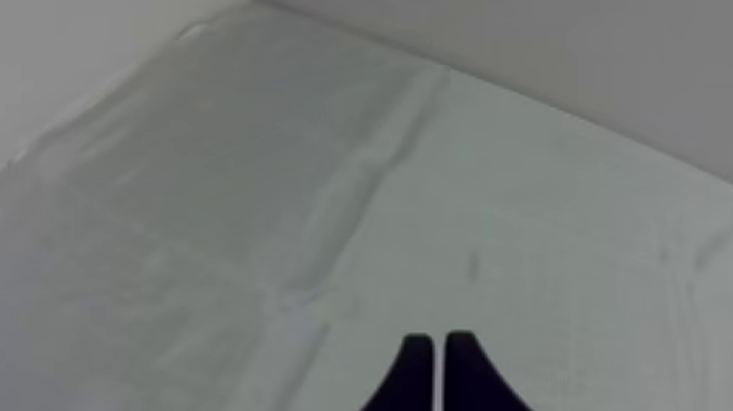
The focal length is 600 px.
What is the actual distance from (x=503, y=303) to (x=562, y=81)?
0.301 m

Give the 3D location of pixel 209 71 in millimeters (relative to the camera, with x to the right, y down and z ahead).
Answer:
(-147, -123, 532)

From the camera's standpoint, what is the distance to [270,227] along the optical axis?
399 millimetres

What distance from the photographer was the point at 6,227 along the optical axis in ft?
1.183

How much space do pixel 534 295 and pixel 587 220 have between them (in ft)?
0.360

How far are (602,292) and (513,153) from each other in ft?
0.535

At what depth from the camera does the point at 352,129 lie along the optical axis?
0.499 m

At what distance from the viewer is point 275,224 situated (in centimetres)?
40.1

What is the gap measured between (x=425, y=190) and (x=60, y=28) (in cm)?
32.0

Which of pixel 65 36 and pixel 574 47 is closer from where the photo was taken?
pixel 65 36

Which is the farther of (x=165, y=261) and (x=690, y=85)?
(x=690, y=85)

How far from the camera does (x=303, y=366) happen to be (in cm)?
31.9

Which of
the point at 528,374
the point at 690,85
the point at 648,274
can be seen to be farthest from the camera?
the point at 690,85

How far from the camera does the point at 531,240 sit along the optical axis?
0.429m

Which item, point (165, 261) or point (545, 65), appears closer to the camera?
point (165, 261)

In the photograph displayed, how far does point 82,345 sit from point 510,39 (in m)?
0.479

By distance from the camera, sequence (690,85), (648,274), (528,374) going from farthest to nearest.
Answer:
(690,85) > (648,274) > (528,374)

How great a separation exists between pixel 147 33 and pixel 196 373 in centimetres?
35.3

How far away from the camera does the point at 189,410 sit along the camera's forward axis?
288mm

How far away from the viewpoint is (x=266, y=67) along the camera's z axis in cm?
55.4

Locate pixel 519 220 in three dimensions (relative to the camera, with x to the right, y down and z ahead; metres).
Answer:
(0.116, 0.011, 0.444)

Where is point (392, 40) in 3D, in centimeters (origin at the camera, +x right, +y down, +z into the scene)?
(2.6, -17.6, 62.5)

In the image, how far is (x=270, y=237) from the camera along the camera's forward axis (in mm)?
392
